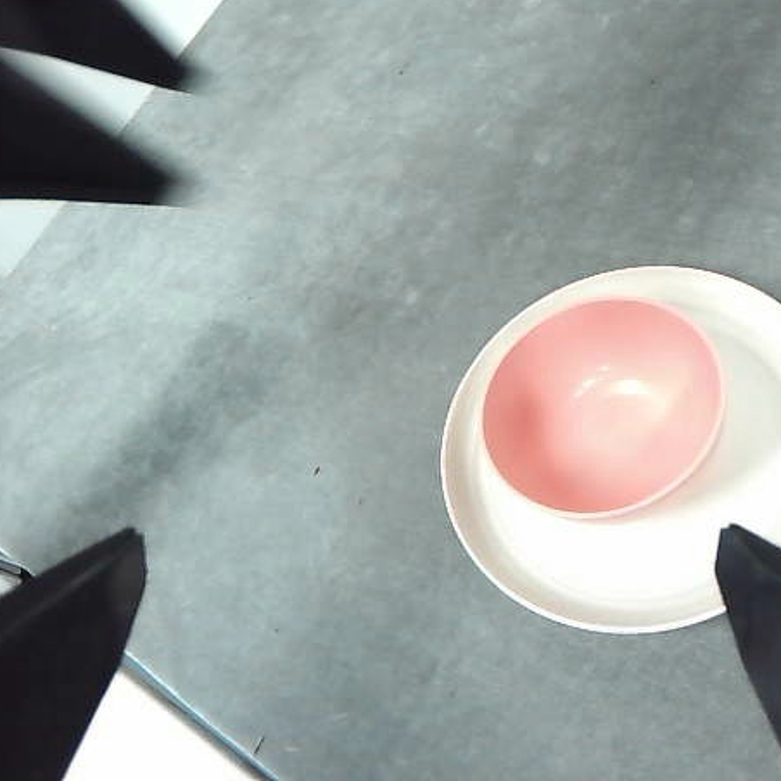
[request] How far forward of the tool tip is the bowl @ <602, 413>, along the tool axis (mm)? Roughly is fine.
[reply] 285 mm
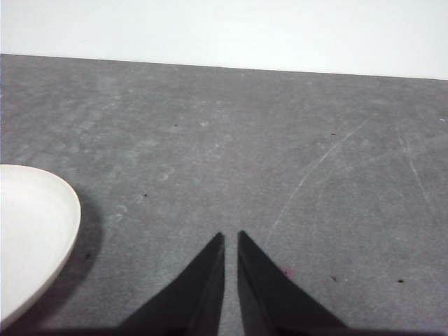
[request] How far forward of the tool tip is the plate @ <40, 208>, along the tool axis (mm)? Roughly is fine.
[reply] 147 mm
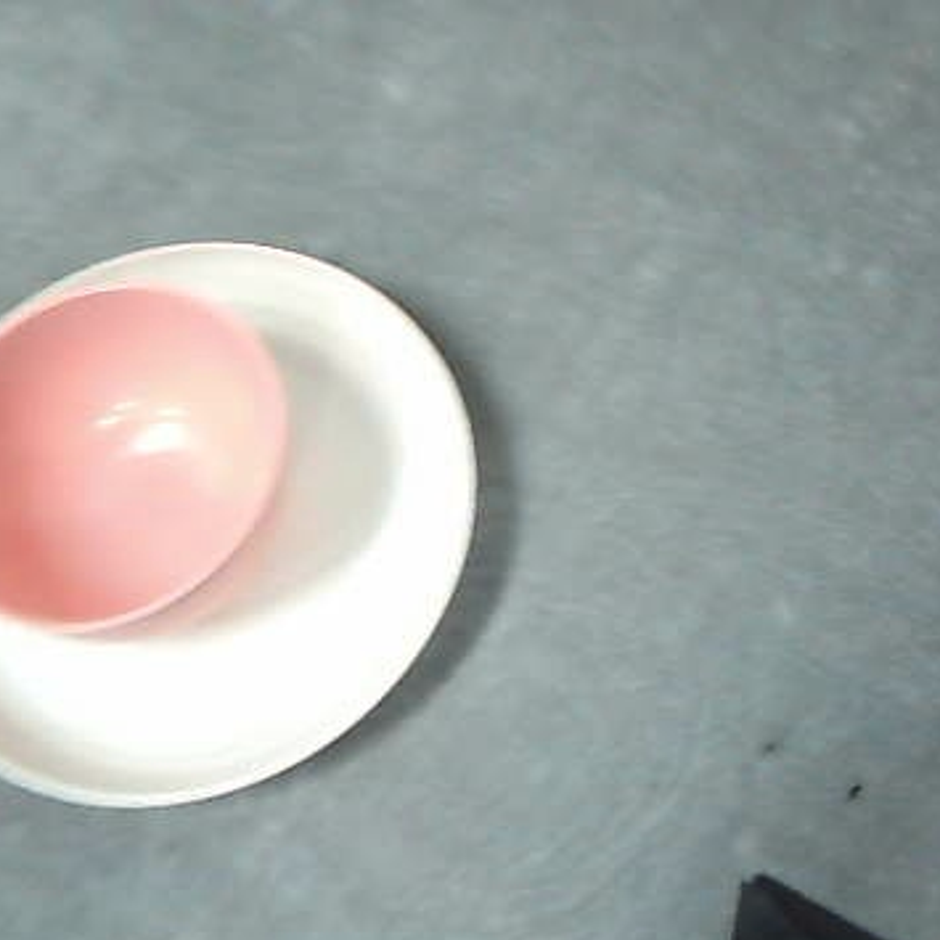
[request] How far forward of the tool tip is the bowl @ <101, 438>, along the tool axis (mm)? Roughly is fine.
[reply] 301 mm
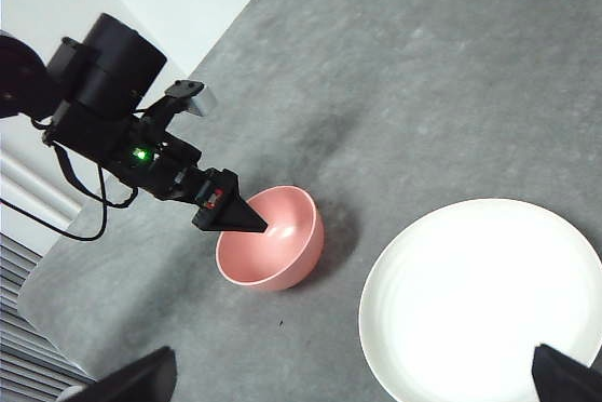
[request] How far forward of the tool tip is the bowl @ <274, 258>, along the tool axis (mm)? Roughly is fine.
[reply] 390 mm
